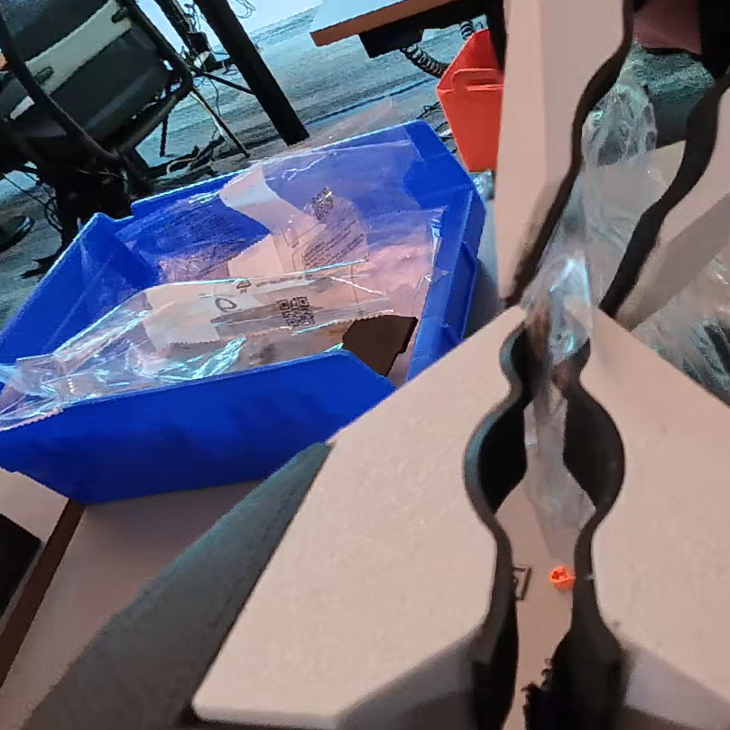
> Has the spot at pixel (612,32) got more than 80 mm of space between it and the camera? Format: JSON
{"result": true}
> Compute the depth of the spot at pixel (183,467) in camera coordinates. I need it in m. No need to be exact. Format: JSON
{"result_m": 0.48}
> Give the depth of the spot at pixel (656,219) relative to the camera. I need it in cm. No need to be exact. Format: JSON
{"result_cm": 12}
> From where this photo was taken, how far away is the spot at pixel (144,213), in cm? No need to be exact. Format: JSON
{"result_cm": 60}
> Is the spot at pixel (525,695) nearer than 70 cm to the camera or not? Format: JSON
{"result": true}
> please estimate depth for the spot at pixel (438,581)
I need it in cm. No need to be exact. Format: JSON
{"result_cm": 8}
